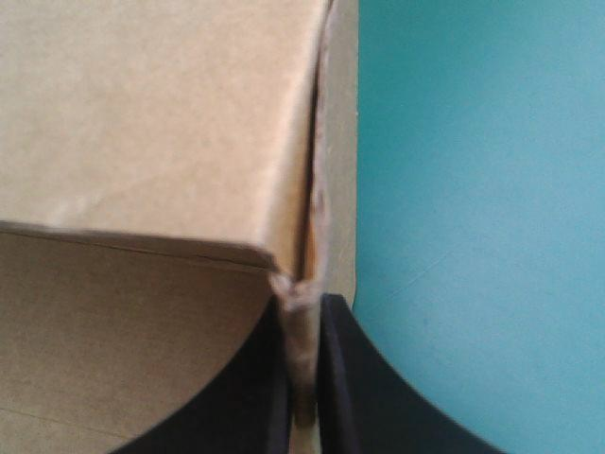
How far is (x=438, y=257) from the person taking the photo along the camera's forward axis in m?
0.252

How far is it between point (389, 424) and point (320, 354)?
3.0 centimetres

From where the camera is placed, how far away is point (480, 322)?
236 mm

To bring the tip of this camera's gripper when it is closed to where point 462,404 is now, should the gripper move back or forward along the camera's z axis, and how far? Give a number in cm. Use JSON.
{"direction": "forward", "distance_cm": 10.3}

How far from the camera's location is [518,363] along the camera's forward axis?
22.6cm

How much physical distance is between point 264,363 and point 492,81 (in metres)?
0.253

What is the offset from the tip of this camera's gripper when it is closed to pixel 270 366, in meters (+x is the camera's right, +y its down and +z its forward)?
(-0.007, -0.003, -0.038)

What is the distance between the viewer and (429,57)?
0.298m

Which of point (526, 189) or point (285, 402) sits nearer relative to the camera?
point (285, 402)

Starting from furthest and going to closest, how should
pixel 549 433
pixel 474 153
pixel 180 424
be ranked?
pixel 474 153, pixel 549 433, pixel 180 424

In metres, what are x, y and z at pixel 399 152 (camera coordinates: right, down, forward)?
(0.059, -0.031, 0.280)

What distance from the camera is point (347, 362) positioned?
0.282 ft

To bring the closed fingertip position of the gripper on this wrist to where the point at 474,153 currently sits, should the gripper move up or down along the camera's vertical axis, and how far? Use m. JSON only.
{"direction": "up", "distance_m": 0.061}

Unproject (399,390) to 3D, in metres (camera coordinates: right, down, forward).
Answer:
(0.016, 0.031, 0.078)

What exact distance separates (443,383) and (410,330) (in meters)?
0.029

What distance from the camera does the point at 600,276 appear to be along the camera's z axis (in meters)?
0.230

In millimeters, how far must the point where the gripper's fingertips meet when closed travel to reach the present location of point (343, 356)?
35

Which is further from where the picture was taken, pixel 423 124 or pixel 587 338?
pixel 423 124

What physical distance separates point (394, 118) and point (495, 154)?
0.062 m

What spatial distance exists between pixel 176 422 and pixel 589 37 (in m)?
0.310

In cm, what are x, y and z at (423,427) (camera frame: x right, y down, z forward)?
(1.7, 3.1, 6.6)

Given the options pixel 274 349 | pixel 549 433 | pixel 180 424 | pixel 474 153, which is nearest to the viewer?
pixel 180 424

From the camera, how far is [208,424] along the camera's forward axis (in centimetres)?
6.6

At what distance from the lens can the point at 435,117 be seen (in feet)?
0.926

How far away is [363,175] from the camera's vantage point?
280 millimetres

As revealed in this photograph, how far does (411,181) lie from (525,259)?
0.237ft
